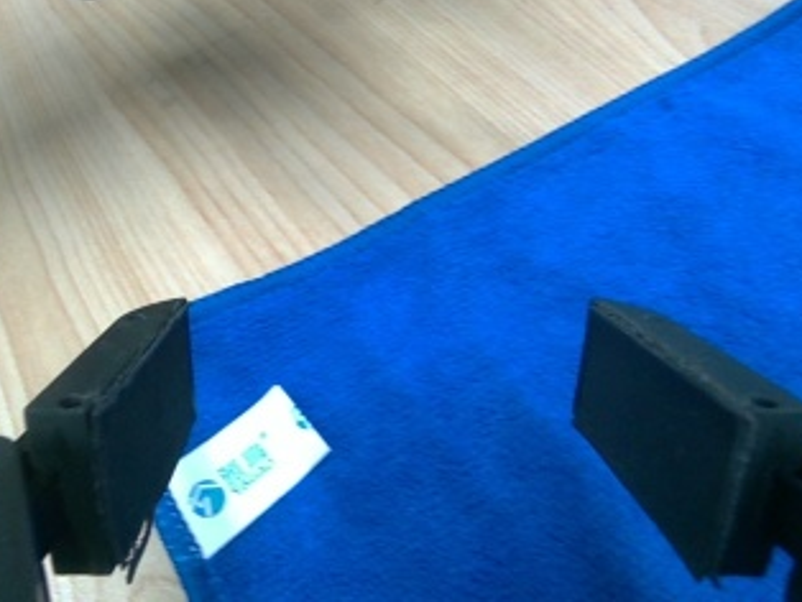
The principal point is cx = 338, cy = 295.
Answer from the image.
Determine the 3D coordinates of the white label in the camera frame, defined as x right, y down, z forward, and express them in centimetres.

[-2.2, 4.1, 13.1]

